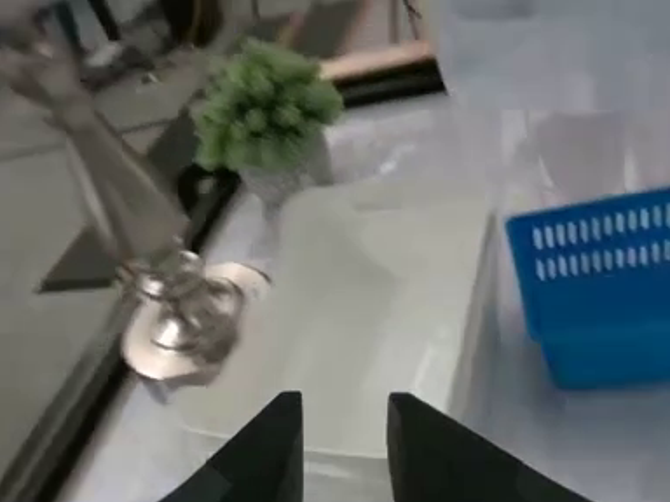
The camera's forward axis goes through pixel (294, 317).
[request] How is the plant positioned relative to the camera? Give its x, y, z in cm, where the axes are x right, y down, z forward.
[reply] (-2.0, -19.3, 50.9)
